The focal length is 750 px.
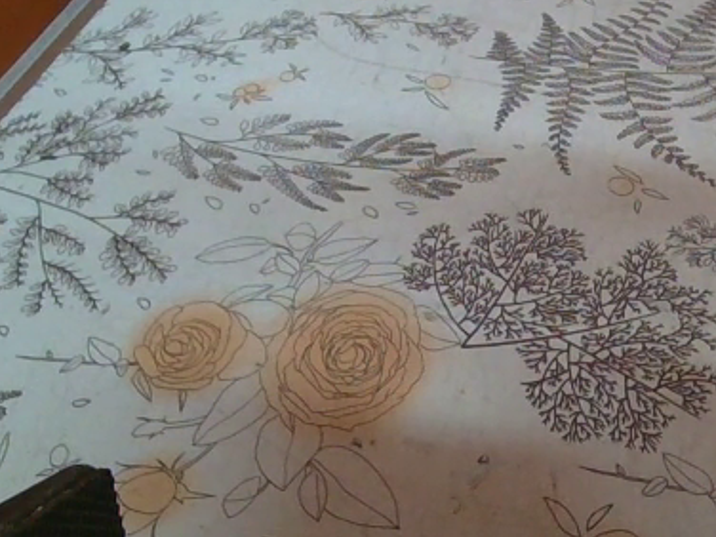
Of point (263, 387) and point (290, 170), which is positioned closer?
point (263, 387)

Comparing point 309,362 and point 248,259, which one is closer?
point 309,362

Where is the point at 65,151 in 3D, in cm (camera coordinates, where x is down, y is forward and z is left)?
(-3.8, 25.3, 9.4)

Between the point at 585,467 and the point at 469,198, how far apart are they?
0.08 meters

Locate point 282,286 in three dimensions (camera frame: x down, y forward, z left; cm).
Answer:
(0.5, 20.4, 1.9)

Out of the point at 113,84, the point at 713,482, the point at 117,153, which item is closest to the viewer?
the point at 713,482

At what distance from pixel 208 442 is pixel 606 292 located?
0.339 feet

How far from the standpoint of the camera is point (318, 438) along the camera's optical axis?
0.17 meters

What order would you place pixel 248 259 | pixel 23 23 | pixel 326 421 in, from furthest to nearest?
1. pixel 23 23
2. pixel 248 259
3. pixel 326 421

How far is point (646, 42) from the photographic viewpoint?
0.782ft

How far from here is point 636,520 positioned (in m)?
0.15

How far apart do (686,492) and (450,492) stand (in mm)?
50

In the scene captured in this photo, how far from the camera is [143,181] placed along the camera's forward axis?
0.781ft

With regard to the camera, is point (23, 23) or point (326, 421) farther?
point (23, 23)

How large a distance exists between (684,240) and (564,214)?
0.03m

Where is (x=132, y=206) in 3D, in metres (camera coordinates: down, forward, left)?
(-0.019, 0.232, 0.066)

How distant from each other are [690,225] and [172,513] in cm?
14.7

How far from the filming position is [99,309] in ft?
0.69

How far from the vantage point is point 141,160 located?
0.24 metres

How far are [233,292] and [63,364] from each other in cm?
4.5

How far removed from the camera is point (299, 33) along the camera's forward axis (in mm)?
272

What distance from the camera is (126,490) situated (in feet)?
0.58

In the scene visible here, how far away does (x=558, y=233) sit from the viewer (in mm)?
197
